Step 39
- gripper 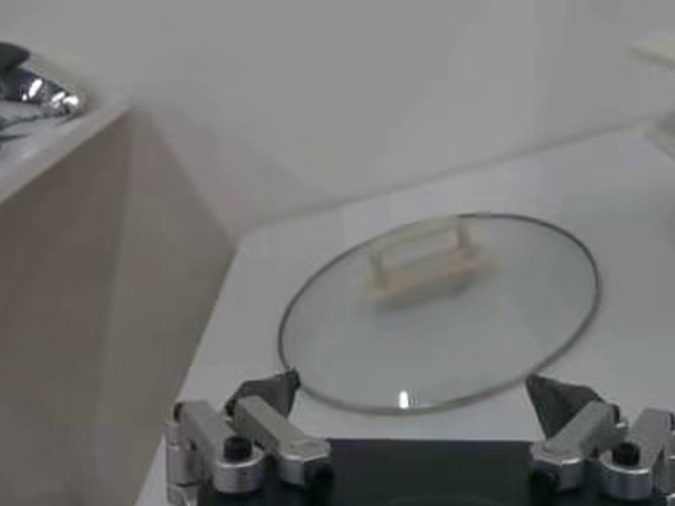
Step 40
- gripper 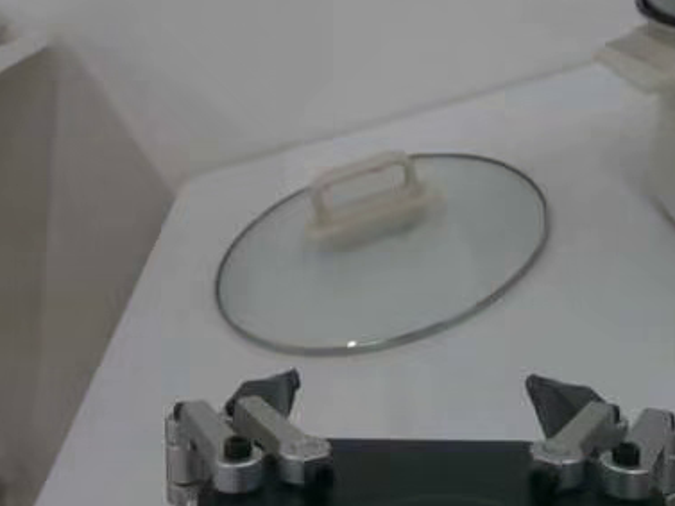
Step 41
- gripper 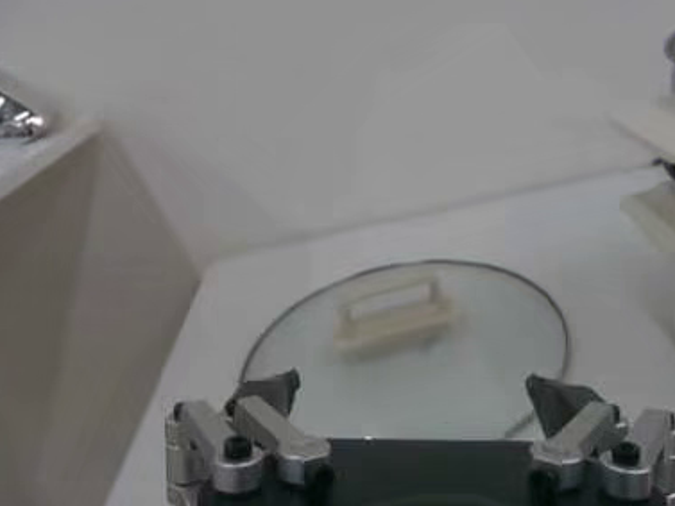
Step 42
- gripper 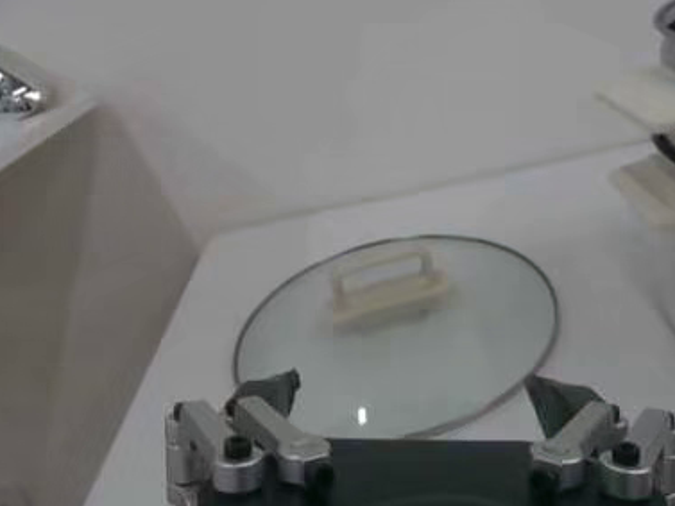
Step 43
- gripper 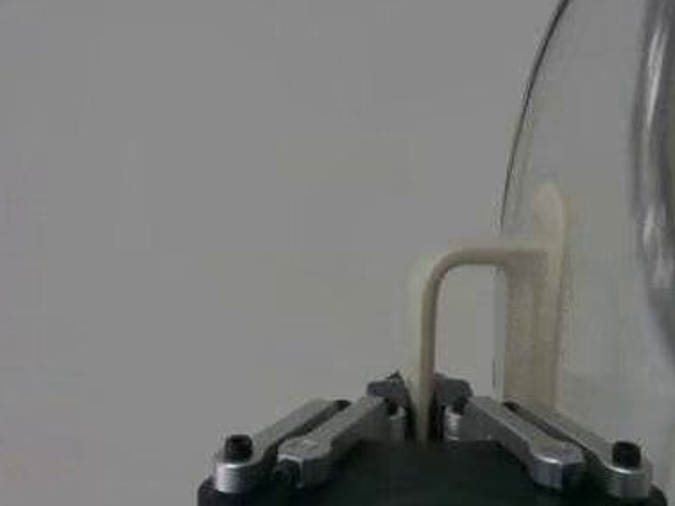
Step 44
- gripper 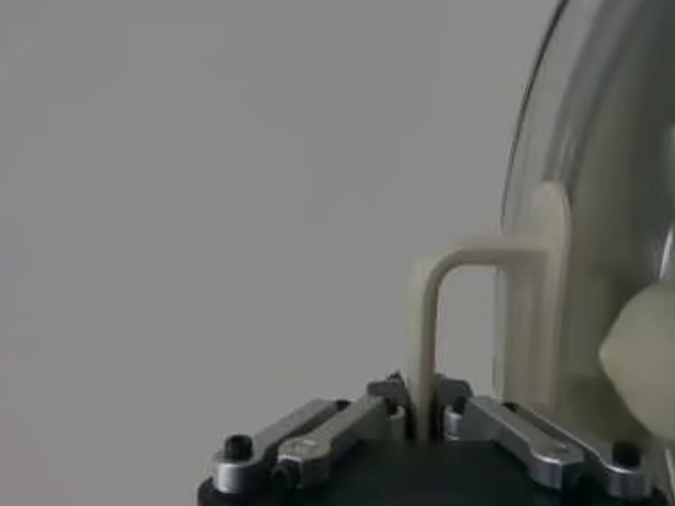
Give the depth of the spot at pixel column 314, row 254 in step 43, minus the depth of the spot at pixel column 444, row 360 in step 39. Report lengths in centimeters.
12.5

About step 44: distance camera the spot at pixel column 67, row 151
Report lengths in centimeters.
51.0

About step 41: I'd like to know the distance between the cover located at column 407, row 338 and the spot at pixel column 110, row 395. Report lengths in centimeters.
54.3

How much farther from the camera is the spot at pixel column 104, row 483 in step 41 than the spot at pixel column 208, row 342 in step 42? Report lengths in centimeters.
39.2

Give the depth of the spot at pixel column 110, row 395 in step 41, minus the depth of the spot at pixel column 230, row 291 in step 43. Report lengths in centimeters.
29.7

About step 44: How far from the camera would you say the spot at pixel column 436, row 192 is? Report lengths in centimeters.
52.3

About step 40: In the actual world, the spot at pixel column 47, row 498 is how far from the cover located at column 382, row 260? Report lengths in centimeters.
26.7

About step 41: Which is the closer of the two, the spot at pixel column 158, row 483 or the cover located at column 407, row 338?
spot at pixel column 158, row 483

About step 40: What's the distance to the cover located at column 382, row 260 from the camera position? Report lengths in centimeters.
46.4

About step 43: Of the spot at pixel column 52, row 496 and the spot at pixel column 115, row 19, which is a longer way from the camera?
spot at pixel column 52, row 496

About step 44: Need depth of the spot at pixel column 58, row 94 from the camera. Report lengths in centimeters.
50.2

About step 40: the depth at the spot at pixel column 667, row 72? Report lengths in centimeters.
29.4

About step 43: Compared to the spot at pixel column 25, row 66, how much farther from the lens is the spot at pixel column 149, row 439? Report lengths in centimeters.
12.0

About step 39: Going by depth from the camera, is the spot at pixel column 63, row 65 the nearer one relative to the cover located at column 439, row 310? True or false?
False

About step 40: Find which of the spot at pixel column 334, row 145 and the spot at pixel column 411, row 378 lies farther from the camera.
spot at pixel column 334, row 145

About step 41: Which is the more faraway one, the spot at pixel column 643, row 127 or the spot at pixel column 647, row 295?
spot at pixel column 647, row 295

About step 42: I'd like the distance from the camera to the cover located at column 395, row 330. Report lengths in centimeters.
49.9

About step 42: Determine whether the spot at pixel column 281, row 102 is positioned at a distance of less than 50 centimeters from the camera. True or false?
False

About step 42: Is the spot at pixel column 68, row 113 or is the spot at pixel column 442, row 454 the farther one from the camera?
spot at pixel column 68, row 113

